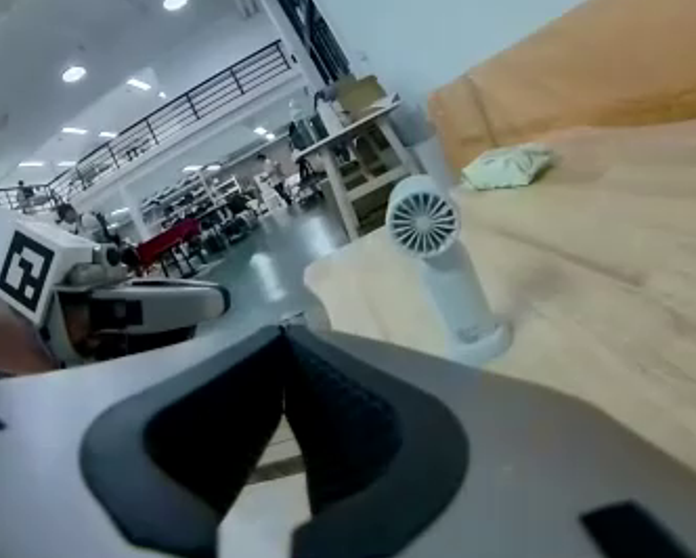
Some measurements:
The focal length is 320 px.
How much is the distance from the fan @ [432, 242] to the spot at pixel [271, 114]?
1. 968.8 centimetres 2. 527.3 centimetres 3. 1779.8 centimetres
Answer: 2
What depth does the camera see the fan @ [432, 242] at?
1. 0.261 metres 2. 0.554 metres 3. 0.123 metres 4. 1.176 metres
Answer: 1
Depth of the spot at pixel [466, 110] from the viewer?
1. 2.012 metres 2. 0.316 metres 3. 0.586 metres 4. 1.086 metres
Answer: 4
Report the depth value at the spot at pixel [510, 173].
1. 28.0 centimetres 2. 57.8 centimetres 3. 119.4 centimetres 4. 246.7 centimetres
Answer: 2
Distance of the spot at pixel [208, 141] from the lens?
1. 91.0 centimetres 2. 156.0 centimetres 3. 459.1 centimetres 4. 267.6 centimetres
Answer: 3
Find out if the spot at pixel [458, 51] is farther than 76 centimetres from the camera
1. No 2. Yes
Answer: 2
